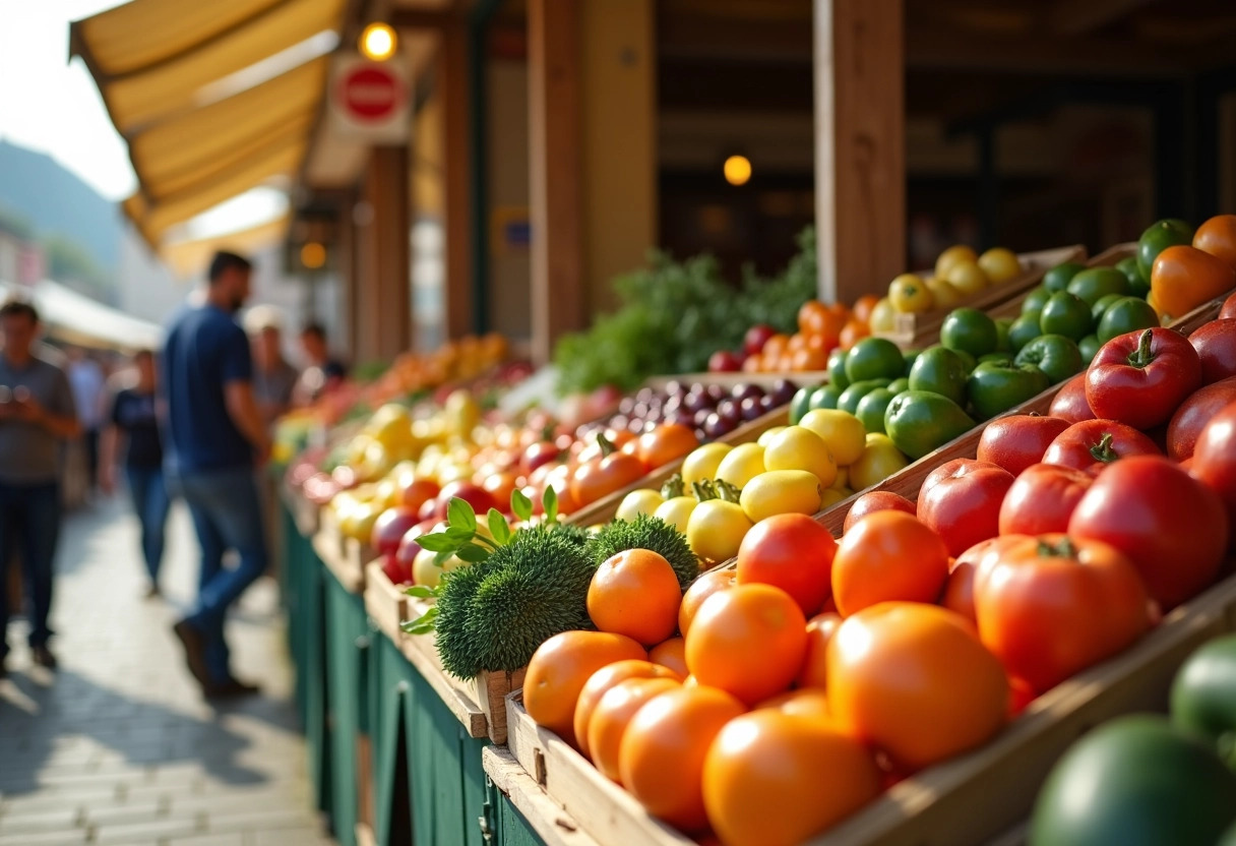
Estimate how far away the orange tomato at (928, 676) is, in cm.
112.5
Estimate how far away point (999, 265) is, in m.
3.357
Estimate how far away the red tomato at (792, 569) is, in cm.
160.6
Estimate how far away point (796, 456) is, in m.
2.236
